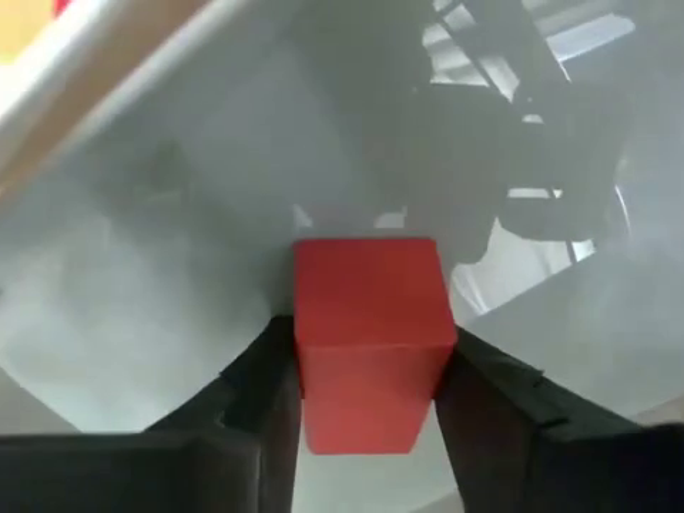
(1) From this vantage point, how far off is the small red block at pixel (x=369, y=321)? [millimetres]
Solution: ~90 mm.
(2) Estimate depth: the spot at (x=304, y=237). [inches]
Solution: ~4.0 in.
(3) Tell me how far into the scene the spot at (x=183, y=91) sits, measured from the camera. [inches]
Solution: ~3.4 in.
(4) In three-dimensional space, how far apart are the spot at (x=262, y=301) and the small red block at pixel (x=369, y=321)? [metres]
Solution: ~0.030 m.
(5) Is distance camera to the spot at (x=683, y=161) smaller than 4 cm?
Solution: No.
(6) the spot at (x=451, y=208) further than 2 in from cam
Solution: Yes.
